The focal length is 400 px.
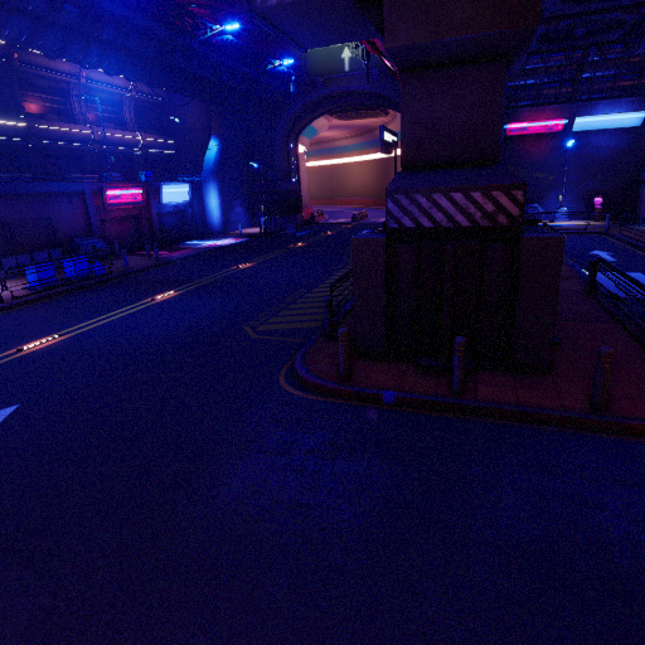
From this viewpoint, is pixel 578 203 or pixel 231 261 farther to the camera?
pixel 578 203

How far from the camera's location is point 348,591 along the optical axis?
14.0 ft

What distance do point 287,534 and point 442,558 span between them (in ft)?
5.86

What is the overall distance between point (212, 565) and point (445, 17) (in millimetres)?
9245

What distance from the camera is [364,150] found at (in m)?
65.8

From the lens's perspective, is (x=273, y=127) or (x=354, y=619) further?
(x=273, y=127)

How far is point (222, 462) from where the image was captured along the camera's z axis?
248 inches

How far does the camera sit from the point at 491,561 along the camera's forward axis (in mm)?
4463

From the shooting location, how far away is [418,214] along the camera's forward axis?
830 cm

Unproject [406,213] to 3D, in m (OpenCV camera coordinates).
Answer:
(1.78, -2.32, 8.37)

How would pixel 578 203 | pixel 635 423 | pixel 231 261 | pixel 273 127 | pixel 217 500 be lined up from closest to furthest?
pixel 217 500 → pixel 635 423 → pixel 231 261 → pixel 578 203 → pixel 273 127

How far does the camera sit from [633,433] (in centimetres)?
630

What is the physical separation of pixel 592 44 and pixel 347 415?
110ft

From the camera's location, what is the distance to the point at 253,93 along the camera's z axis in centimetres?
3101

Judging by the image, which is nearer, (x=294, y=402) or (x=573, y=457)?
(x=573, y=457)

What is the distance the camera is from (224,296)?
1577 cm

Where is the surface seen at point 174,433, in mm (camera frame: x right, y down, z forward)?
(-2537, 1896, 7122)

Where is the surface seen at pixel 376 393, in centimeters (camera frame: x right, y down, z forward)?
(101, 131, 762)

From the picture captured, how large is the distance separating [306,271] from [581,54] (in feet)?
84.0

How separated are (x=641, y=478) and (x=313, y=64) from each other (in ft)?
124

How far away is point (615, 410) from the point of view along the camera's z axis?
6626 mm

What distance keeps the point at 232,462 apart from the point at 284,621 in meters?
2.58

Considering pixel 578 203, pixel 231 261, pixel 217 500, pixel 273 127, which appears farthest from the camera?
pixel 273 127
